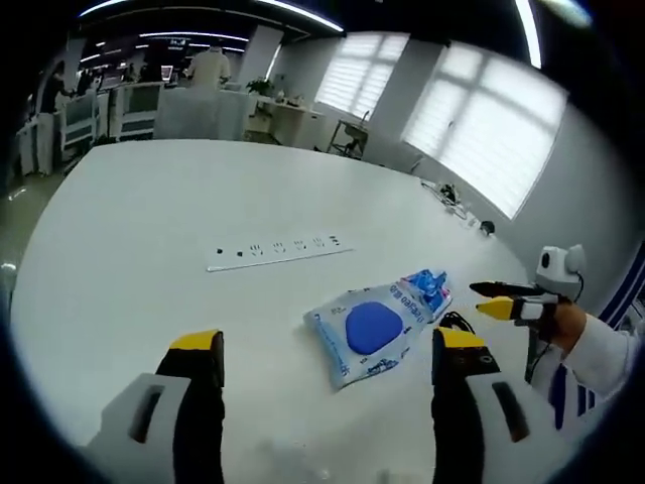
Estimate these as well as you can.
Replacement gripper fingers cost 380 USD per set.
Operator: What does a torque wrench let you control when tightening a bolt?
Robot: The torque applied
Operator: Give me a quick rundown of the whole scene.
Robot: A big white tabletop fills most of the view, with a long white strip and a blue and white soft pack with a blue lid on it. Gripper fingers with yellow tips show at the bottom, and a hand with another yellow-tipped gripper is at the right. Behind the table is a workspace with people, desks and bright windows with blinds.
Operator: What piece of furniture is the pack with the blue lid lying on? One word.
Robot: Table
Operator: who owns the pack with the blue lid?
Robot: Can't tell from the photo
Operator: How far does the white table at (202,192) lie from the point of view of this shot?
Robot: Roughly 39.8 centimetres.
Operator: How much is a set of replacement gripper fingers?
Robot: A set of replacement gripper fingers costs 380 USD.
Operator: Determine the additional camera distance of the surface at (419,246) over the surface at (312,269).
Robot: That's about 22.8 centimetres.
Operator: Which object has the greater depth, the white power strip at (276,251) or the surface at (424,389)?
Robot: The white power strip at (276,251).
